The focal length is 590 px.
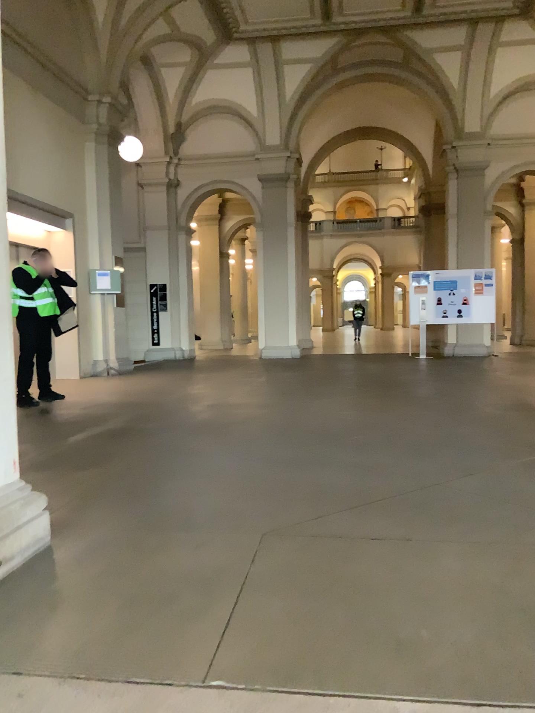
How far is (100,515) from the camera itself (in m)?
2.63

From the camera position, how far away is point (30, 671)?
1.49 m

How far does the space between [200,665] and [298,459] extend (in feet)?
7.18

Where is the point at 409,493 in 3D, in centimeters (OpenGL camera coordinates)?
(71, -72, -294)

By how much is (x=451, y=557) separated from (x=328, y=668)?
84cm

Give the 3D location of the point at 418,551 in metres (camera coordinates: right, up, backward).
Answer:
(0.56, -0.75, -2.20)

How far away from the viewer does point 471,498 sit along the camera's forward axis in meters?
2.82

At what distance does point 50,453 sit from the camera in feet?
12.4

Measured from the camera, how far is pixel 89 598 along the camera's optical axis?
6.11 feet

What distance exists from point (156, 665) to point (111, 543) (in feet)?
2.86

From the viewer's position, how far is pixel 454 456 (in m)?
3.66

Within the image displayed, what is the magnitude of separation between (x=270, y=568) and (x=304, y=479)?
3.83ft

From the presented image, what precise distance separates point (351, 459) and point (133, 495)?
1377 millimetres

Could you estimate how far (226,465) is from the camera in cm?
353

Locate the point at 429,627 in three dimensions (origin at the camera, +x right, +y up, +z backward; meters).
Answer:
(0.46, -0.78, -1.67)

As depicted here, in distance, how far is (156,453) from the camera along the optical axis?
3820mm

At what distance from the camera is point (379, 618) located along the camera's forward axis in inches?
67.7
